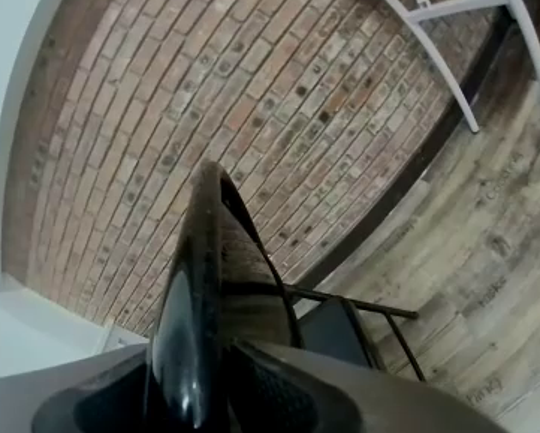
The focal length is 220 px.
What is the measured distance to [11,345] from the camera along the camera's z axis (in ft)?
1.66

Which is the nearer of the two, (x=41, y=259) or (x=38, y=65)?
(x=38, y=65)

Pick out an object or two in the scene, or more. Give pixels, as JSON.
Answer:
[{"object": "backrest", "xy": [201, 277]}]

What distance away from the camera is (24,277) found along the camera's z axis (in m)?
0.70

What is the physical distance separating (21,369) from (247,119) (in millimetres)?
1459

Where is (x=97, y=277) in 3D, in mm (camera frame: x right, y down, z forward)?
(-768, 284, 801)

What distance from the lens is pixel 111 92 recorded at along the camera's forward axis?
53.8cm

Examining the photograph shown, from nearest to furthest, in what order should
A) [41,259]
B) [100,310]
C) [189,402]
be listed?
[189,402]
[41,259]
[100,310]

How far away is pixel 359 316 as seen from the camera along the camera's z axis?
444 mm

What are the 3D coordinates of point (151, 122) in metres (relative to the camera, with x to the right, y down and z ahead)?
(-0.353, -0.307, 0.613)

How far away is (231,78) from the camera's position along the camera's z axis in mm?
620

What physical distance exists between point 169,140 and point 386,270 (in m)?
0.88

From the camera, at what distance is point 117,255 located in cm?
77.5

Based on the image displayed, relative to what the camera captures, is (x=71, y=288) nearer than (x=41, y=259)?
No

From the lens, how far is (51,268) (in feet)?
2.38

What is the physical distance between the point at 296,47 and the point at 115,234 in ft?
3.00

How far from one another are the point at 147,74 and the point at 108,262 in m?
0.76

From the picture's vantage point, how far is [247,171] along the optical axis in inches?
29.70
